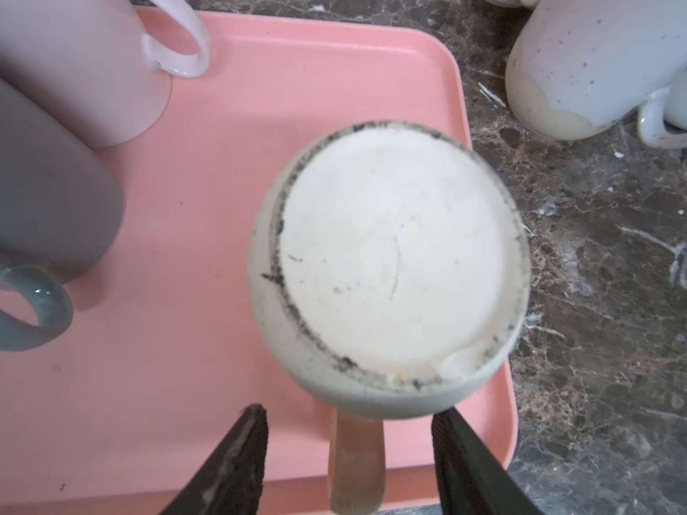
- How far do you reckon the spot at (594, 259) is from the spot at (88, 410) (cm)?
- 30.0 cm
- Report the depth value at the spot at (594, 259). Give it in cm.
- 18.7 cm
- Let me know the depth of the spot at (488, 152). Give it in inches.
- 8.0 in
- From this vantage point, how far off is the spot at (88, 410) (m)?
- 0.140 m
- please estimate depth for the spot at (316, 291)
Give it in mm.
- 63 mm
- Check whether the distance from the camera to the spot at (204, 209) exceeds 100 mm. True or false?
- True
